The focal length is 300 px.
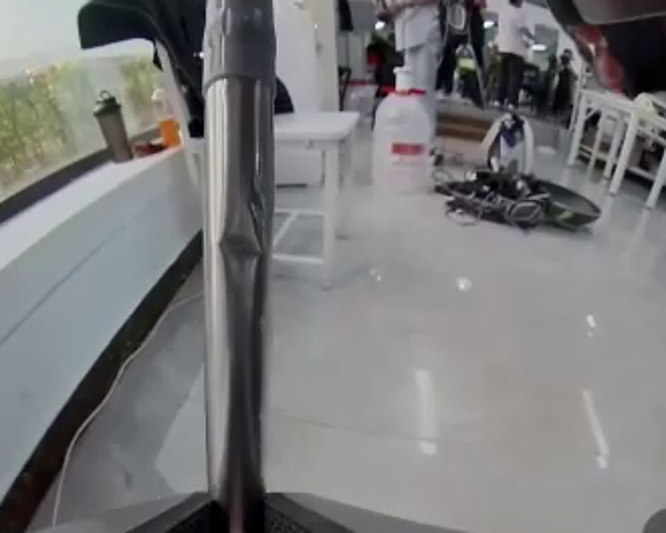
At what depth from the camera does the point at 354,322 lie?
2.638ft

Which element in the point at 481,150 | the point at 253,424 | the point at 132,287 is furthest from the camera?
the point at 481,150

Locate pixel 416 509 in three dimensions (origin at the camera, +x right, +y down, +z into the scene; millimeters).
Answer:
(170, 391, 428)

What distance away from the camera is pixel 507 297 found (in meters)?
0.967

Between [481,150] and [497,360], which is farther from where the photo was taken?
[481,150]

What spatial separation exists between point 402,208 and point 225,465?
1.465 metres

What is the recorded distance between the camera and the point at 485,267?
1101mm

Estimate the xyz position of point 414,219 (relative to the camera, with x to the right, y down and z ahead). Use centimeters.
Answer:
(34.6, -20.3, 137.7)

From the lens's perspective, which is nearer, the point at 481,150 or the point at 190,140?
the point at 190,140

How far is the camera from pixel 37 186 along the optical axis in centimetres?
56.9

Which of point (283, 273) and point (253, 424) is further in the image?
point (283, 273)

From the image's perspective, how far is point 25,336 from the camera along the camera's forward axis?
324 millimetres

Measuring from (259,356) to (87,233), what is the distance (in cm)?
61.5

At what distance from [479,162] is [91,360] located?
274.0 centimetres

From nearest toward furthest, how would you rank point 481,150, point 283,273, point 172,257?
point 172,257
point 283,273
point 481,150

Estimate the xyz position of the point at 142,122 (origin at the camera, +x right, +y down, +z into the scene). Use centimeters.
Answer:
(-75.5, -67.0, 113.5)

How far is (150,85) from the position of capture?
3.890 ft

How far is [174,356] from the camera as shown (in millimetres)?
644

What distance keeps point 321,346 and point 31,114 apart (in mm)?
1049

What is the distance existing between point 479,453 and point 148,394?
70.5cm

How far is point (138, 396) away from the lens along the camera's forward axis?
530 millimetres

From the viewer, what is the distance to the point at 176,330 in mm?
721

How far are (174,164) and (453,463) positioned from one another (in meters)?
1.019
